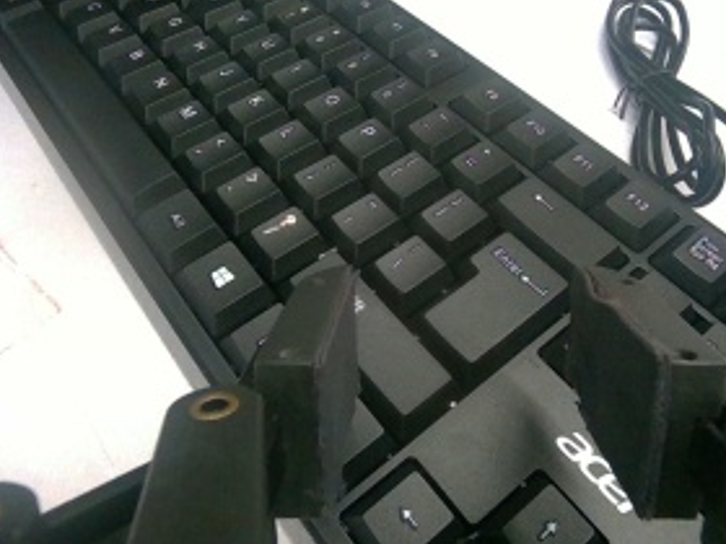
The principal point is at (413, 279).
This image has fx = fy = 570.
From the gripper camera's point of view, where exactly is the Shift key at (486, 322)? Please answer with x, y, z in centimeters using the axes x right, y down, z forward.
[1.7, 1.0, 13.2]
position of the space bar wrt camera, x right, y down, z forward, units centimeters?
[-8.4, -3.6, 16.4]
